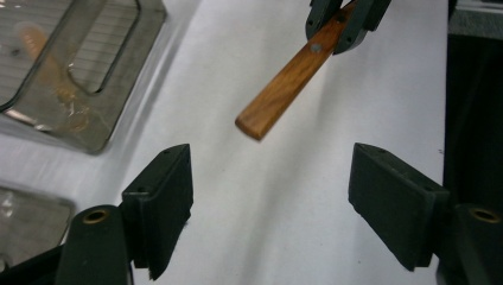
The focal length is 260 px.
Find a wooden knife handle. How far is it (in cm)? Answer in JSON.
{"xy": [261, 114], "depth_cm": 12.5}
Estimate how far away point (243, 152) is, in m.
0.187
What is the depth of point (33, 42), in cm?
22.0
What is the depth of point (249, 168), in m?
0.183
